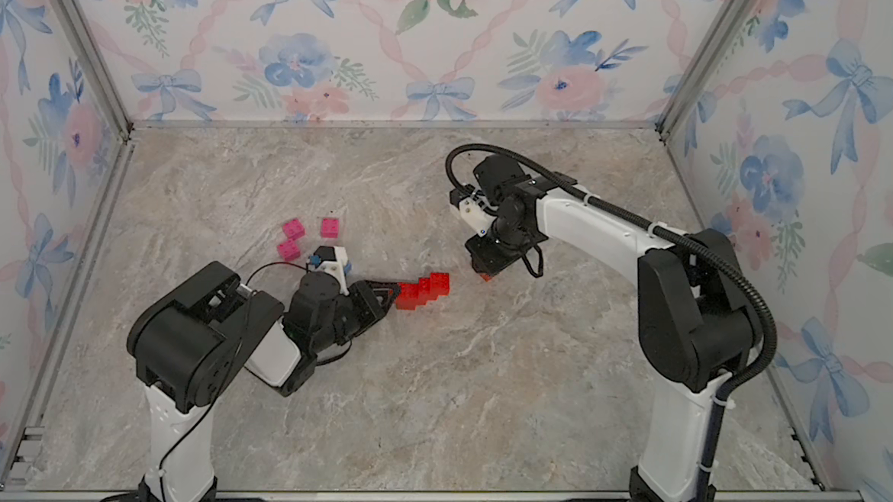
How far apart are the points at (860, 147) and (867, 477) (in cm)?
44.9
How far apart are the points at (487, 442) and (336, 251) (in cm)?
36.2
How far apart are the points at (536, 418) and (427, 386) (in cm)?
16.6
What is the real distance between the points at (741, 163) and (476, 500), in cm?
75.7
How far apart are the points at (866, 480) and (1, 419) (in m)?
1.239
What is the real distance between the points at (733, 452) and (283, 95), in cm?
98.6
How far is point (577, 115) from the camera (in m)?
1.261
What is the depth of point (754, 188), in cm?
100.1
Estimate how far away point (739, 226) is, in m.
1.044
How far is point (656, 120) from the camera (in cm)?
126.1
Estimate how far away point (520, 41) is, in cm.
110.7
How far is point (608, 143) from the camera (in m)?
1.207
